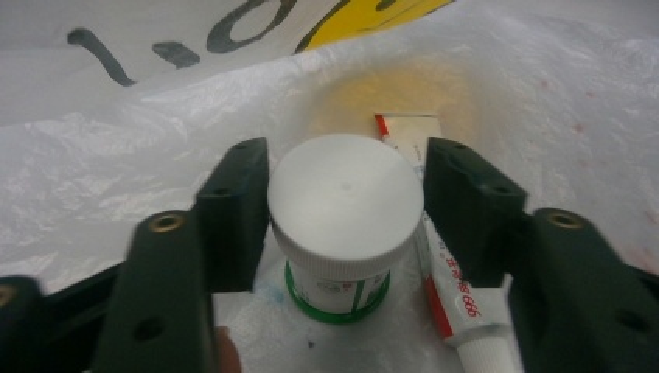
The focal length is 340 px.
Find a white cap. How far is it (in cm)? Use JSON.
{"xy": [344, 190], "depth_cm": 7.8}
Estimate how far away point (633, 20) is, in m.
0.25
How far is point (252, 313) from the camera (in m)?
0.12
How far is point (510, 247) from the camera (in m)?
0.07
